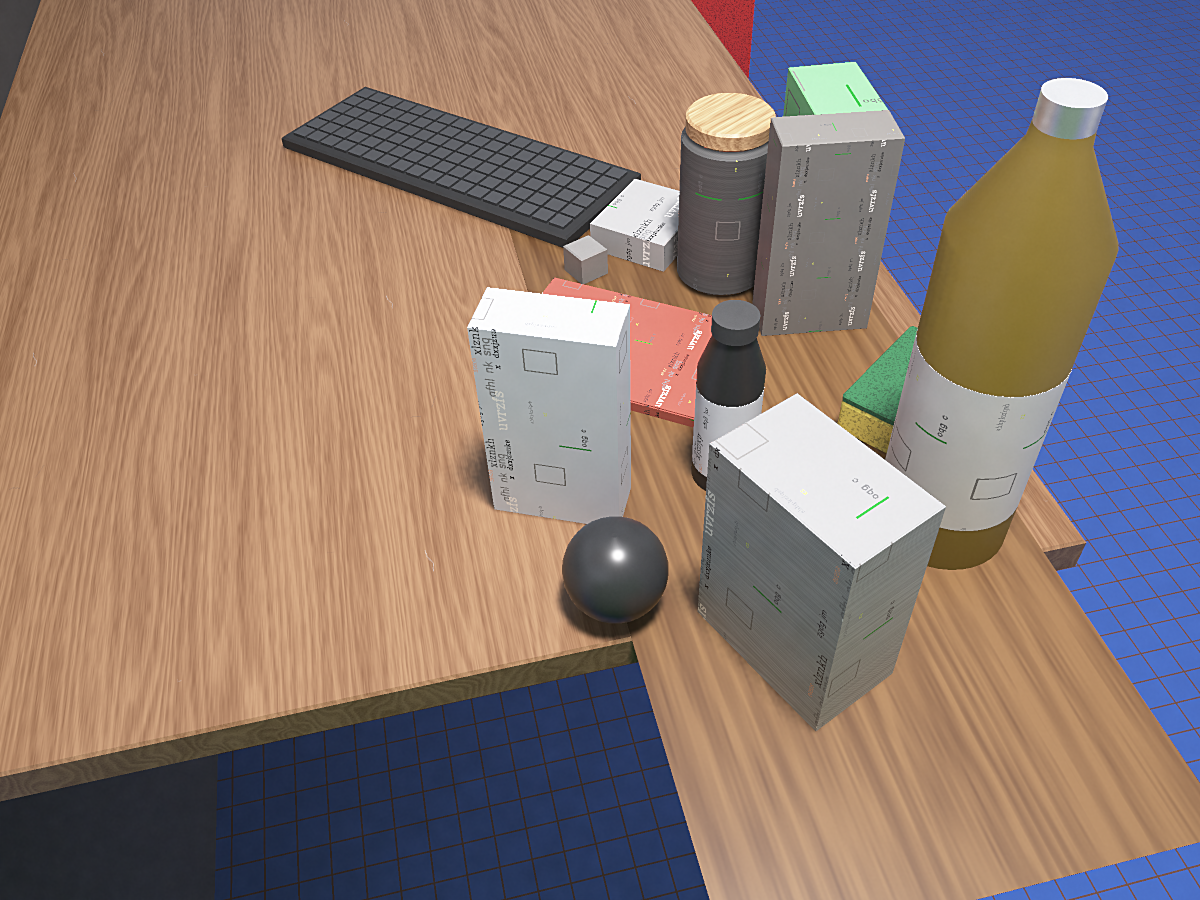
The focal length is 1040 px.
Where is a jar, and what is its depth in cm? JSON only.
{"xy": [722, 192], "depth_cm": 81.8}
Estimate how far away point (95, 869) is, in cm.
103.1
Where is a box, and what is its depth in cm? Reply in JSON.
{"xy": [812, 556], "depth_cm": 52.3}
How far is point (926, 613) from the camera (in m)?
0.66
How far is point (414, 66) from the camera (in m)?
1.22
